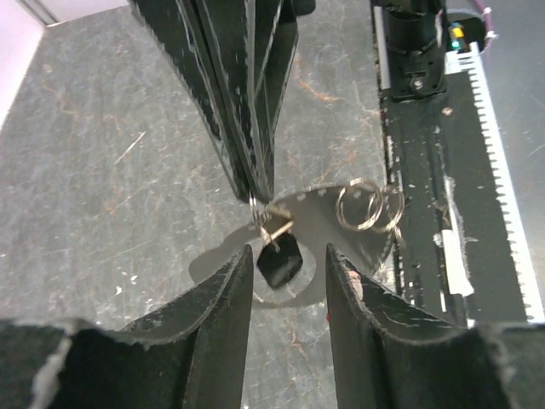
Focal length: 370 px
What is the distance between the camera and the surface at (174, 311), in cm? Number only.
8.5

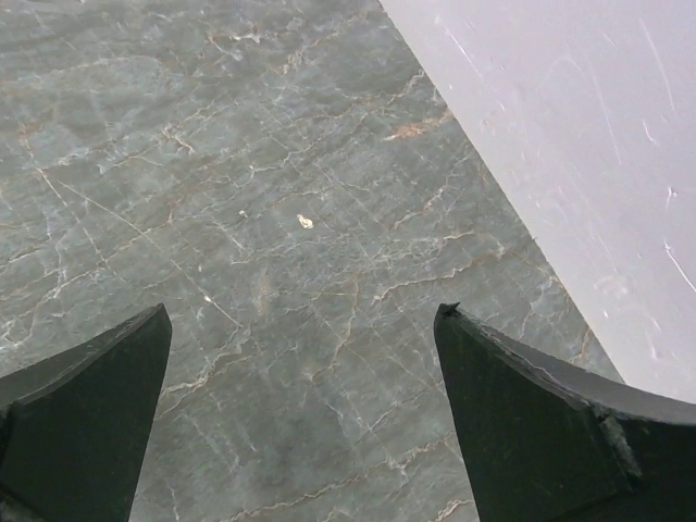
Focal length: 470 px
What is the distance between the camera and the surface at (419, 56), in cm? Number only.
38.2

